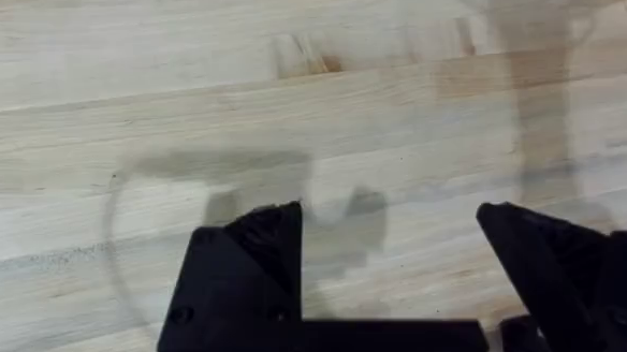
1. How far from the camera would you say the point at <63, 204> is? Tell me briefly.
It's 37 centimeters away.
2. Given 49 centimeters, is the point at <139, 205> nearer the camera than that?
yes
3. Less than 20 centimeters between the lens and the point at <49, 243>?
no
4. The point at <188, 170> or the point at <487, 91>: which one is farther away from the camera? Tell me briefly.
The point at <487, 91>.
